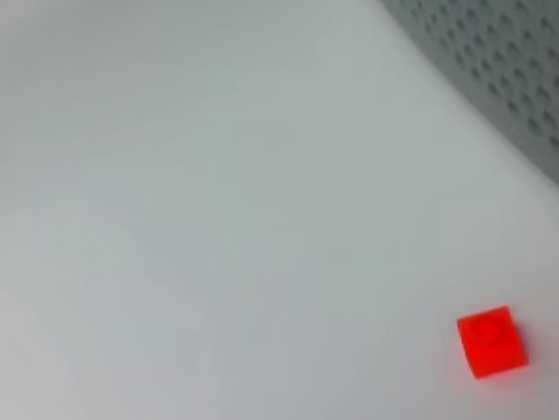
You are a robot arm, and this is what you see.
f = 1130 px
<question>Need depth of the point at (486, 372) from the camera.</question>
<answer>328 millimeters</answer>
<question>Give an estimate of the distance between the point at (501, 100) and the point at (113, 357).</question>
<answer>154 millimeters</answer>
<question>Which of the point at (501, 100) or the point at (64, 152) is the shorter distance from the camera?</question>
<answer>the point at (501, 100)</answer>
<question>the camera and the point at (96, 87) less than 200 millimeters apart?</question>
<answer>no</answer>
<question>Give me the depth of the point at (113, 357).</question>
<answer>385 millimeters</answer>
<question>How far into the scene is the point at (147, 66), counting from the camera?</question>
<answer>480 millimeters</answer>
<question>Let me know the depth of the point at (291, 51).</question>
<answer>450 millimeters</answer>
